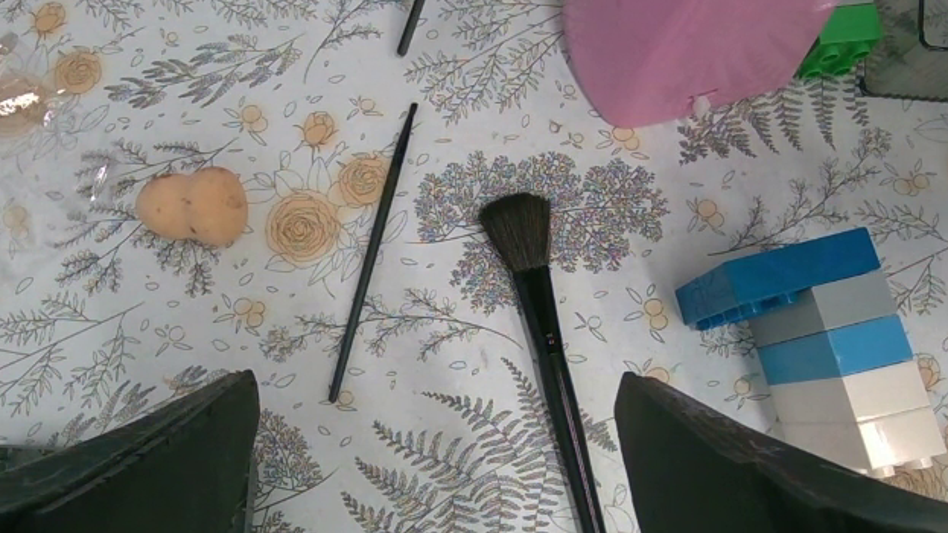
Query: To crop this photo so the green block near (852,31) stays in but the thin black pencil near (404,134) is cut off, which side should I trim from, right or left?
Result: Left.
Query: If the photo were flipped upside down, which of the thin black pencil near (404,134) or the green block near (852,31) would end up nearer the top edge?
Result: The thin black pencil.
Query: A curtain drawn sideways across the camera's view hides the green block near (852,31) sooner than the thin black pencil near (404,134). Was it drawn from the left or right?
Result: Right.
